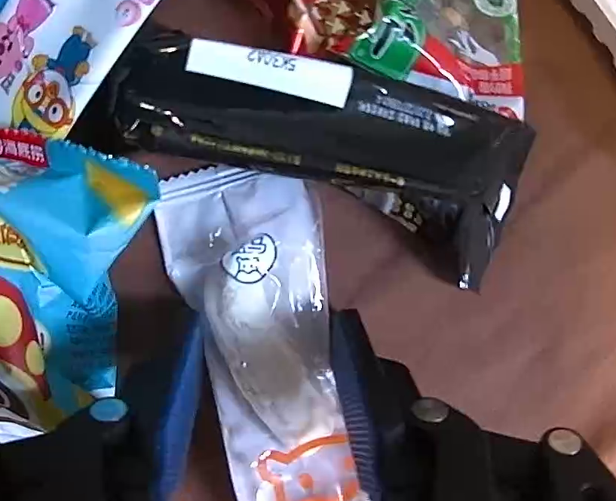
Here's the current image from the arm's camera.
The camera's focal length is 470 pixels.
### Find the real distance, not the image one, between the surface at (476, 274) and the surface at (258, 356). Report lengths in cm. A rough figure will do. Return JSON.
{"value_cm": 7}

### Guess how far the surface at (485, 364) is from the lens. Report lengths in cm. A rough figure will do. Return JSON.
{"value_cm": 13}

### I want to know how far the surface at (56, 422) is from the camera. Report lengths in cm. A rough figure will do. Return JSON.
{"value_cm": 9}

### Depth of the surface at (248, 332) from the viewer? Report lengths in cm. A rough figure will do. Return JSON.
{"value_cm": 11}

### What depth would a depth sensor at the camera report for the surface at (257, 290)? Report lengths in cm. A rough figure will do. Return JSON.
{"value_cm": 11}

